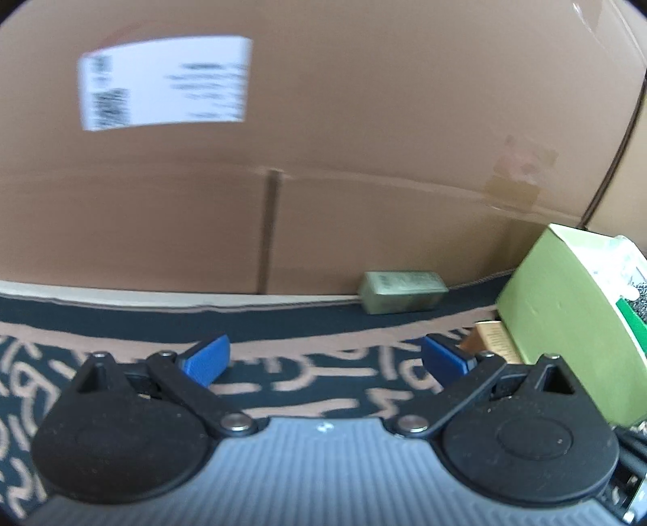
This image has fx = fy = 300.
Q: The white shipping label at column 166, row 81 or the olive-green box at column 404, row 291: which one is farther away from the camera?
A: It's the olive-green box.
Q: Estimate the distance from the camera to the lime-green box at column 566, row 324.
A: The lime-green box at column 566, row 324 sits about 18.7 cm away.
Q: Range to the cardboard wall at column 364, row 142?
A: Approximately 16.9 cm.
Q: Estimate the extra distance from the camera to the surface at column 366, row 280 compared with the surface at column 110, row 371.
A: About 17.4 cm further away.
